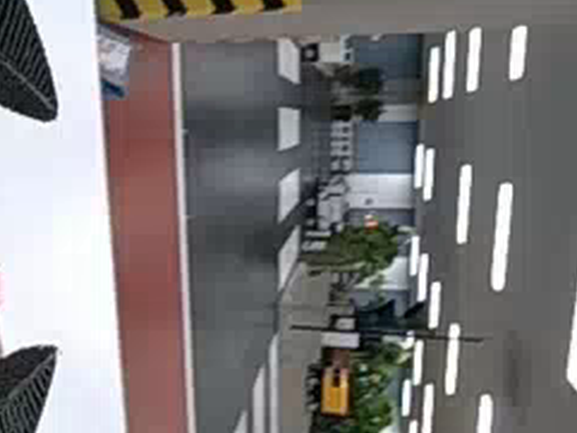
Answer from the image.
### Given 1.1 meters, is the spot at pixel (384, 5) nearer the camera than that? Answer yes or no.
No.

### What's the camera depth reading for the spot at pixel (496, 171)? Reply in plain English.
From the lens, the spot at pixel (496, 171) is about 6.64 meters away.

### Checking: how far is the spot at pixel (199, 328) from my camera right now? Reply in plain English.
From the viewpoint of this photo, the spot at pixel (199, 328) is 3.51 meters away.

### In this picture, how far from the camera is the spot at pixel (190, 278)? Reply in plain English.
Looking through the camera, the spot at pixel (190, 278) is about 3.30 meters away.

### Is it the spot at pixel (180, 214) or the spot at pixel (446, 17) that's farther from the camera? Reply in plain English.
In this photo, of the spot at pixel (180, 214) and the spot at pixel (446, 17), the more distant one is the spot at pixel (180, 214).

### Estimate how far from the lens the spot at pixel (566, 173) is. Reply in plain English.
Looking through the camera, the spot at pixel (566, 173) is about 4.41 meters away.

